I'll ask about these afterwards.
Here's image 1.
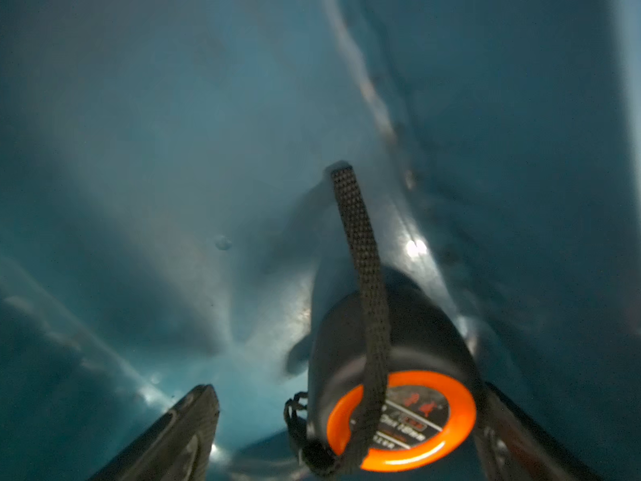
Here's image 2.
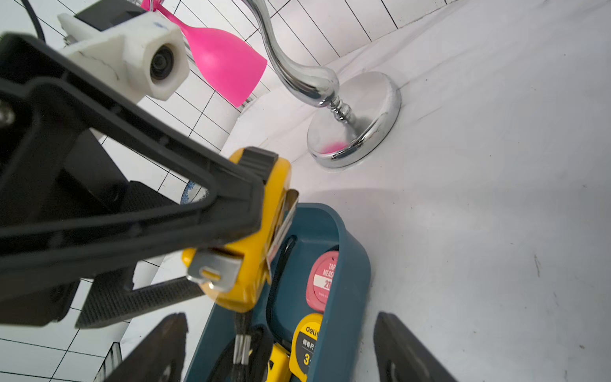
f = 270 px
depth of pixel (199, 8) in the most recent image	61 centimeters
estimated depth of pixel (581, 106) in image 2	22 centimeters
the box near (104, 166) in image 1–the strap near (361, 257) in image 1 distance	8 centimeters
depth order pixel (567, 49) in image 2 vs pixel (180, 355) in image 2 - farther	Pixel (567, 49) in image 2
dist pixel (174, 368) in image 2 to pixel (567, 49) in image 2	36 centimeters
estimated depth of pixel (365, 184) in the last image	34 centimeters
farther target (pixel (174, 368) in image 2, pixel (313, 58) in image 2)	Pixel (313, 58) in image 2
